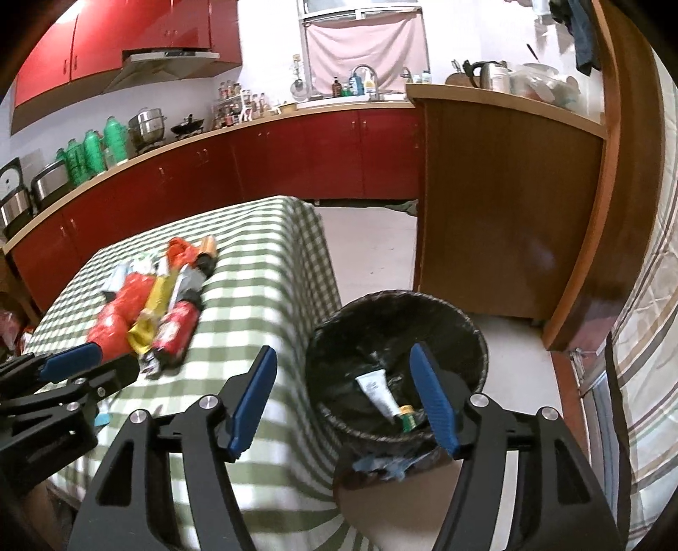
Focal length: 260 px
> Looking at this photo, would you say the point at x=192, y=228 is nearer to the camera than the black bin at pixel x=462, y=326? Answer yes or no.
No.
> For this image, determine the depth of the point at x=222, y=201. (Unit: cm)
About 177.8 cm from the camera.
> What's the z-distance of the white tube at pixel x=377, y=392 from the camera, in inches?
That's 12.7 in.
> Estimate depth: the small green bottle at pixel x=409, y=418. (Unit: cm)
It's roughly 29.7 cm from the lens.
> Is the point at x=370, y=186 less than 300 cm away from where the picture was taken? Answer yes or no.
Yes.
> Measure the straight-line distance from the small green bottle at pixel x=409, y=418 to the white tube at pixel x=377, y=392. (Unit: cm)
Looks like 5.5 cm.
